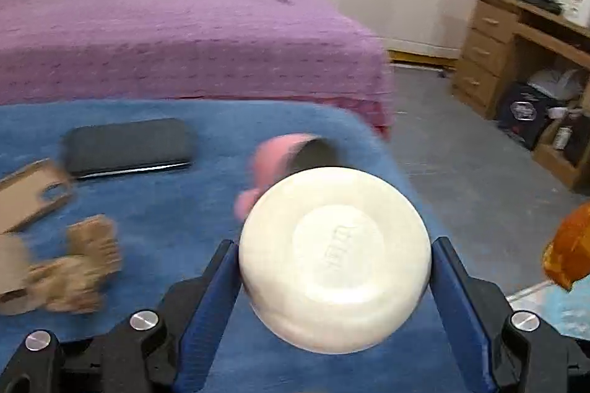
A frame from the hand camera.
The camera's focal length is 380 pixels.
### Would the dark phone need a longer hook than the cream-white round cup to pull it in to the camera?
Yes.

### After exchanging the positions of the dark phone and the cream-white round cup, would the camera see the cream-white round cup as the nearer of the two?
No.

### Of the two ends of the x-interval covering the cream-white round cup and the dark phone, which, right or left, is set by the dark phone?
Left.

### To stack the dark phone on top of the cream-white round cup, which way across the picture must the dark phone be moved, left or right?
Right.

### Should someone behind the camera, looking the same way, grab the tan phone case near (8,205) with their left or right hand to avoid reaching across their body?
Left.

